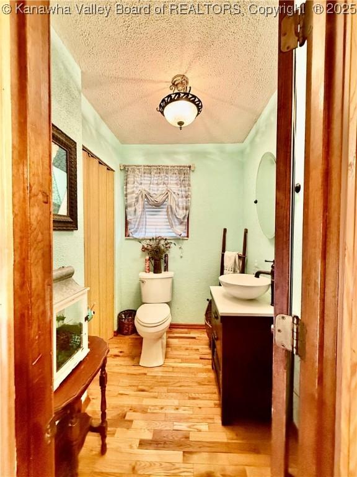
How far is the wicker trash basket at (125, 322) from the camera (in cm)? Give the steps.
Opposite edges: (126, 309), (126, 335)
True size ≈ 33.3 cm
Size in the image = 335 - 309 = 26 px
Focal length ≈ 200 px
Depth = focal length · true size / size in the image = 200 · 33.3 / 26 = 256.2 cm
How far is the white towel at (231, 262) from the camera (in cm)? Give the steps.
Opposite edges: (231, 251), (231, 273)
True size ≈ 27.0 cm
Size in the image = 273 - 251 = 22 px
Depth = focal length · true size / size in the image = 200 · 27.0 / 22 = 245.5 cm
